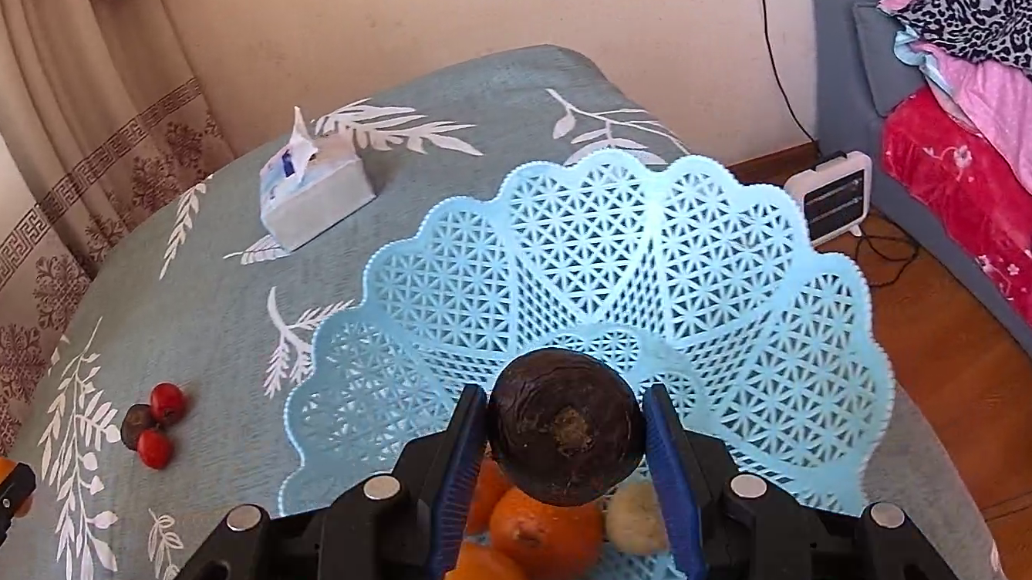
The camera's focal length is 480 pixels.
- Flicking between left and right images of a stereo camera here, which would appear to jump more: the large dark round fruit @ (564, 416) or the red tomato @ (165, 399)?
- the large dark round fruit
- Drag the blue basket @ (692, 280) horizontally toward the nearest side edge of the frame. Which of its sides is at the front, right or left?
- right
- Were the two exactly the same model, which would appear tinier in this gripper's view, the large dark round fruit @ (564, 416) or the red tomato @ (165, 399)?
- the red tomato
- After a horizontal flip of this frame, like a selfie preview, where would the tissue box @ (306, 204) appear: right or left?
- right
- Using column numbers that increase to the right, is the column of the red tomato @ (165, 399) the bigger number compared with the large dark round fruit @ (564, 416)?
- no
